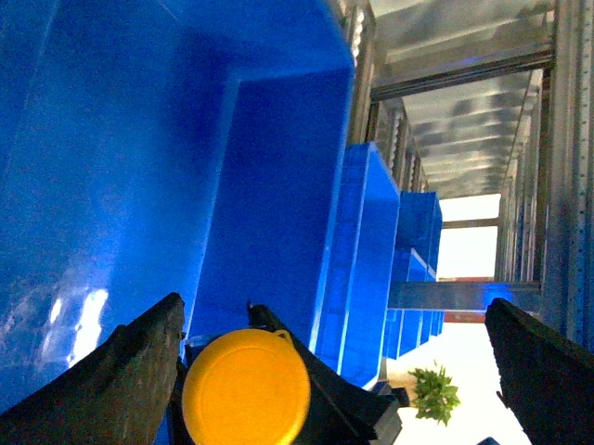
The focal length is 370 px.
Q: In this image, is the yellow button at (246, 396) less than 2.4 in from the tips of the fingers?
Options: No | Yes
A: Yes
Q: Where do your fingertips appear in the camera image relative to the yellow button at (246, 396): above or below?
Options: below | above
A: above
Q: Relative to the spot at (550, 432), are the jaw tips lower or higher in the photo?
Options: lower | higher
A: higher
